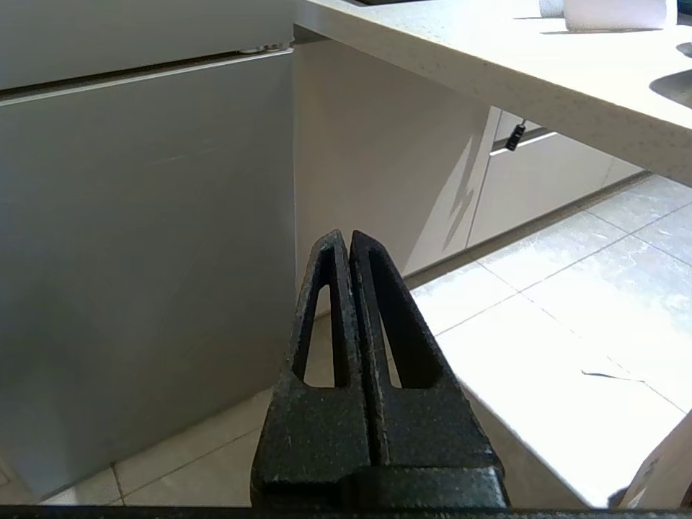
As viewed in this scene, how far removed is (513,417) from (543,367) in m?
0.210

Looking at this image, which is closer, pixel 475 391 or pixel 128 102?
pixel 128 102

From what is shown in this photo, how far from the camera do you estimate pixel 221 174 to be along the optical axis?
79.4cm

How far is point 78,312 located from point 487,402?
3.240 ft

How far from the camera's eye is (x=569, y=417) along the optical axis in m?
1.220

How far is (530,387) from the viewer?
1.285 metres

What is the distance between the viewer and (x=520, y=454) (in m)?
1.128

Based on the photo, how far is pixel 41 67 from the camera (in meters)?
0.547

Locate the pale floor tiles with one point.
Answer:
(566,346)

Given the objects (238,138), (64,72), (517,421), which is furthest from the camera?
(517,421)

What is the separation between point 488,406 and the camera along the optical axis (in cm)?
123.0

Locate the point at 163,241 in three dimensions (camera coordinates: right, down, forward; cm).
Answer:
(-31.6, -3.1, 78.9)

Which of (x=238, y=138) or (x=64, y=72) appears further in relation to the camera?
(x=238, y=138)

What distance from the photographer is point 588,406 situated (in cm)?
124.8

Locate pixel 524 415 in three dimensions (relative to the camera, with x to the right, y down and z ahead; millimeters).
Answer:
(446, 393, 1214)

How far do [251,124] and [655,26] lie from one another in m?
0.613

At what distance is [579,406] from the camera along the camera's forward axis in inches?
49.07

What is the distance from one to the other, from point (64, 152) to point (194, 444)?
0.766 m
